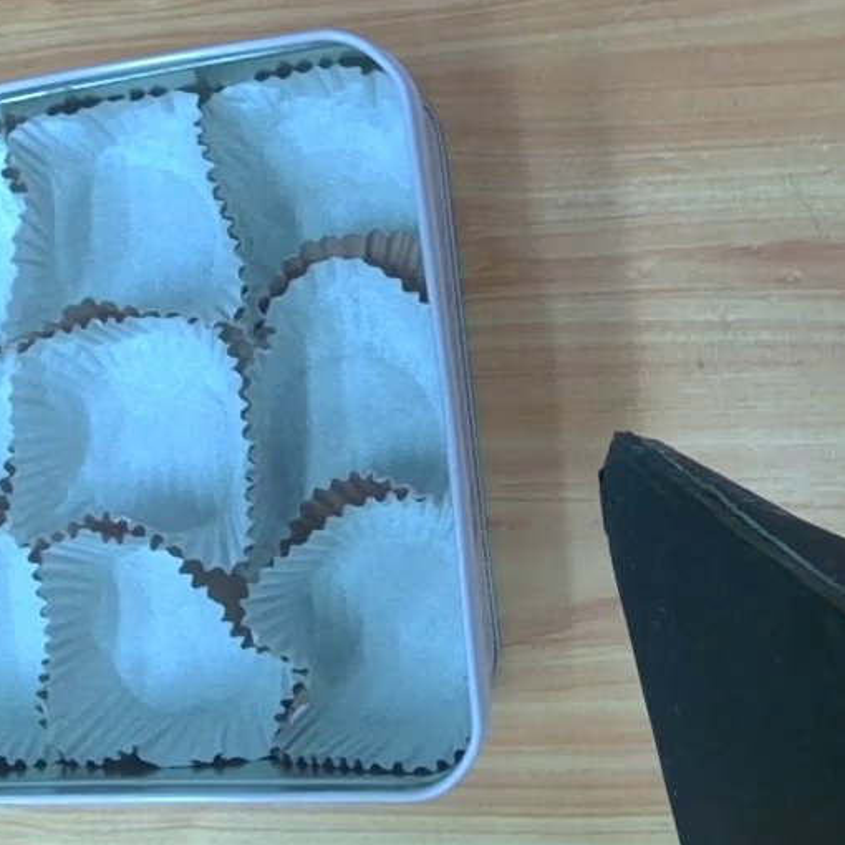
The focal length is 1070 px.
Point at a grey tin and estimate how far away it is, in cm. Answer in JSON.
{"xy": [199, 68], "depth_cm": 27.8}
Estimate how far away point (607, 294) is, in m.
0.29
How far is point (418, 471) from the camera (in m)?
0.28
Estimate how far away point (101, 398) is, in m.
0.29
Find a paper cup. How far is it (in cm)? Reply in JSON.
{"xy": [163, 695], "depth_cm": 29.2}
